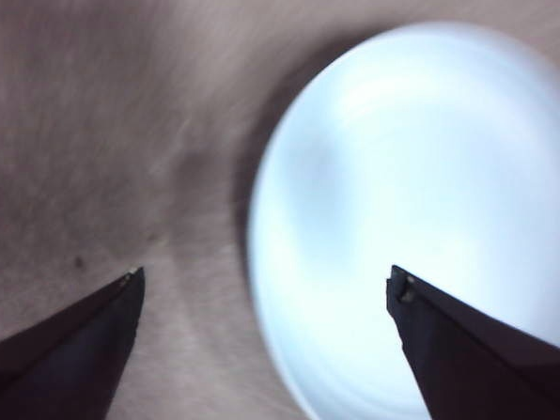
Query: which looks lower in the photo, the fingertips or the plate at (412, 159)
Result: The fingertips are lower in the photo.
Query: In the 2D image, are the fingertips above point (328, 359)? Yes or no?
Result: Yes.
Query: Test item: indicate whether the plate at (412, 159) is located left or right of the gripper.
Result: The answer is right.
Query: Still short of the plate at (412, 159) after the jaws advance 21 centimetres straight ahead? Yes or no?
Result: no
